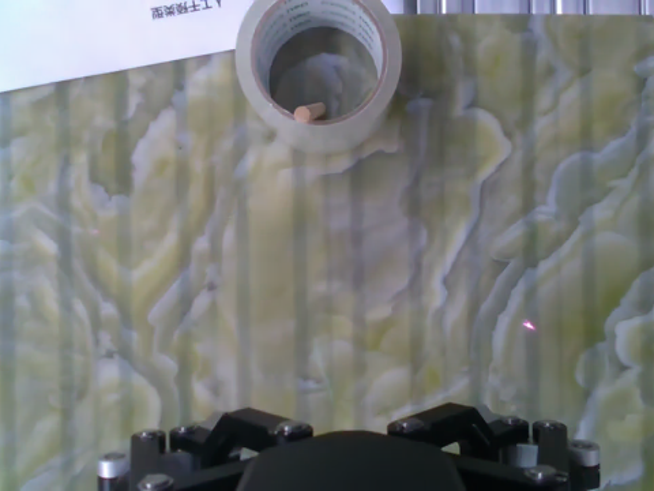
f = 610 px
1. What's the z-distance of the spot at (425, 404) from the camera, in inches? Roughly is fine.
17
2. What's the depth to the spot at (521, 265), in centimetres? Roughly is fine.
42
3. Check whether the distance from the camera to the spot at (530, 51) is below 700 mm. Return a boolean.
True
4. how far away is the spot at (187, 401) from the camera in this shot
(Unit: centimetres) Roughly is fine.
43
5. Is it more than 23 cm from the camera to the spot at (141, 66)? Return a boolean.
True
